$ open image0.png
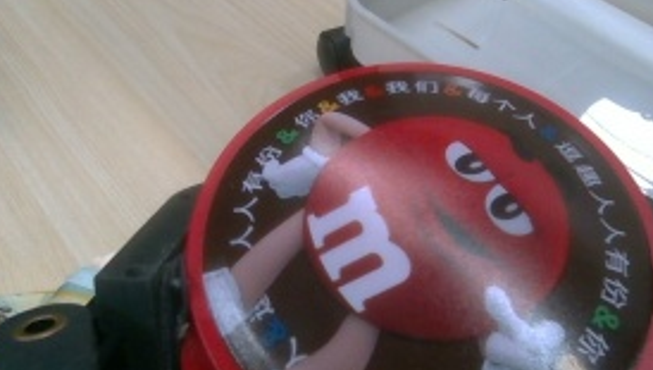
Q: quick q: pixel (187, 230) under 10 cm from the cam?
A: Yep
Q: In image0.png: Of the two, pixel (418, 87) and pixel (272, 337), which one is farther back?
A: pixel (418, 87)
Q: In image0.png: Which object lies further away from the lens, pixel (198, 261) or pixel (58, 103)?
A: pixel (58, 103)
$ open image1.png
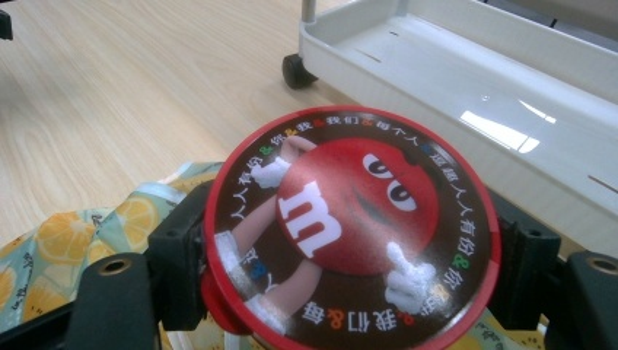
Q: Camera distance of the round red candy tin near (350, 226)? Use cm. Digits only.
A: 7.3
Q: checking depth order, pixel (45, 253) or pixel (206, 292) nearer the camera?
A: pixel (206, 292)
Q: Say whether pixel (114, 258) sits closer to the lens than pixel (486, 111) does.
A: Yep
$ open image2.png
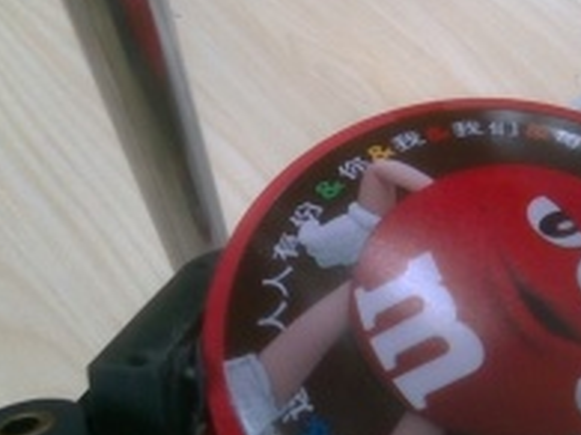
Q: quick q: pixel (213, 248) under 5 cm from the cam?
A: Nope
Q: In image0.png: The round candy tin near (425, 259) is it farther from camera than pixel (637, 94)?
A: Nope
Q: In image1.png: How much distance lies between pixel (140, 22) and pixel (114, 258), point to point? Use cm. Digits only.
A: 46.2
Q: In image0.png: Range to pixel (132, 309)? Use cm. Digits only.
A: 7.0
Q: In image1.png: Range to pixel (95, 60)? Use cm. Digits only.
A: 36.3
